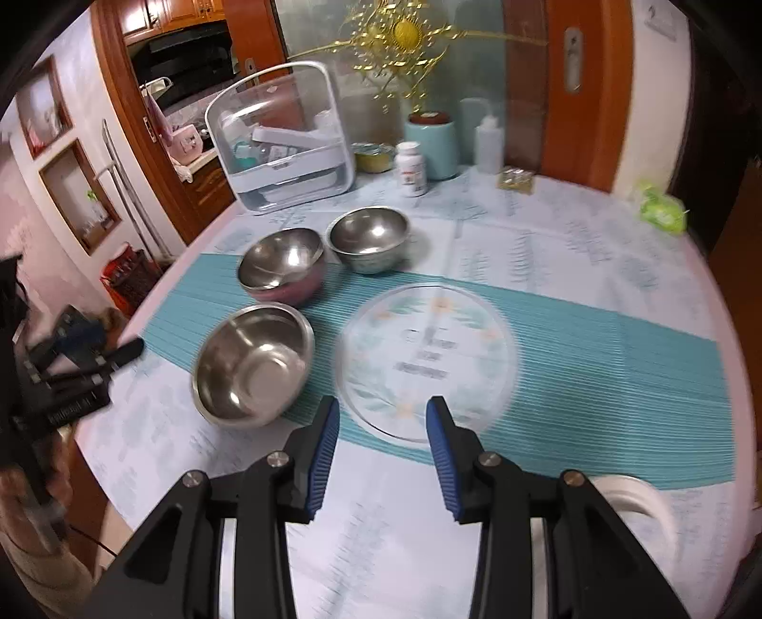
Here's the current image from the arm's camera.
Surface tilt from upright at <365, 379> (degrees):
89
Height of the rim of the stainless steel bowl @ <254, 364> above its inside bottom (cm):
4.9
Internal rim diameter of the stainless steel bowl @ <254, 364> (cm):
13.8
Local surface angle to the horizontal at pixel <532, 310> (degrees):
0
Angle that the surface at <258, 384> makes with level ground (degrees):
4
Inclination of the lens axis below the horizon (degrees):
50
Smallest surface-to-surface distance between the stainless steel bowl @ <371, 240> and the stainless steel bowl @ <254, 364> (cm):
8.5
